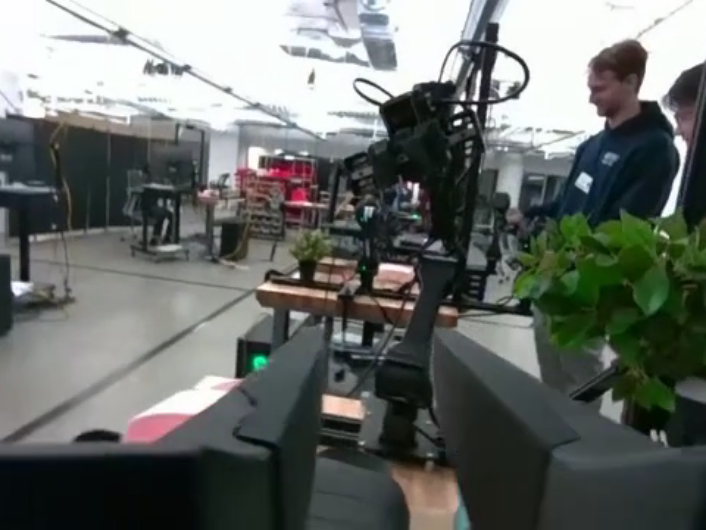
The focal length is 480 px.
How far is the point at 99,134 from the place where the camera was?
17.315 feet

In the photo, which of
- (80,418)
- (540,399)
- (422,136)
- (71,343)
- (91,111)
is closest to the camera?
(540,399)

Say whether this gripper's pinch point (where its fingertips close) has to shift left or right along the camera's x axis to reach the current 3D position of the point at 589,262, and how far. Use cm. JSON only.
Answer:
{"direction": "right", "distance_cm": 21.4}

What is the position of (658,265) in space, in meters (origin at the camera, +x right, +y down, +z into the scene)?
(0.266, 0.001, 0.418)

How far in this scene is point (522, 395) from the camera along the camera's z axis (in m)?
0.07

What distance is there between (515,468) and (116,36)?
579.3 cm

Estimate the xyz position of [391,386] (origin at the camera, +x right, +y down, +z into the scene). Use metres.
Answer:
(0.064, 0.200, 0.784)

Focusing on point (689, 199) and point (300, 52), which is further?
point (300, 52)

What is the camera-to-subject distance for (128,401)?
8.967 ft

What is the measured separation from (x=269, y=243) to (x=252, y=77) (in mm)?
1972

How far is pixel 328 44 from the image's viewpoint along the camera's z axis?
4808 mm

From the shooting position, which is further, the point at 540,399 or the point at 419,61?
the point at 419,61

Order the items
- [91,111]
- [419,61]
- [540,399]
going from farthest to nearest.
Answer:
[91,111], [419,61], [540,399]

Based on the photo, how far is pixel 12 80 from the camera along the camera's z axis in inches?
184.58

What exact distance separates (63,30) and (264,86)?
205.5cm

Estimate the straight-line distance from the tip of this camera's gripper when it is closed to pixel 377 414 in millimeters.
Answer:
794

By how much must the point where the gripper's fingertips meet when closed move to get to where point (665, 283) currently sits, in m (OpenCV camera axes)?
(0.260, -0.004, 0.301)

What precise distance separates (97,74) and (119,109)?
0.40 m

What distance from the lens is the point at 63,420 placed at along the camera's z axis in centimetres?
246.7

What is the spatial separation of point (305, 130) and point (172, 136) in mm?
1576

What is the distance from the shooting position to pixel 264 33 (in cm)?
471.7

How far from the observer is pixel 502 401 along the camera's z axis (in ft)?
0.23

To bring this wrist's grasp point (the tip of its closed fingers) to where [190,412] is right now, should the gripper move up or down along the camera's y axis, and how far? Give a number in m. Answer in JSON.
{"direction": "down", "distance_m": 0.094}

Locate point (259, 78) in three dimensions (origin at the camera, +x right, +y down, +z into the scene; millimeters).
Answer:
(-989, -1965, 5018)

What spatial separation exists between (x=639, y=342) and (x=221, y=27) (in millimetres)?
5152

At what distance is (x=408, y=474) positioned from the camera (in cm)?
71.9

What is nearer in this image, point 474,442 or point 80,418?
point 474,442
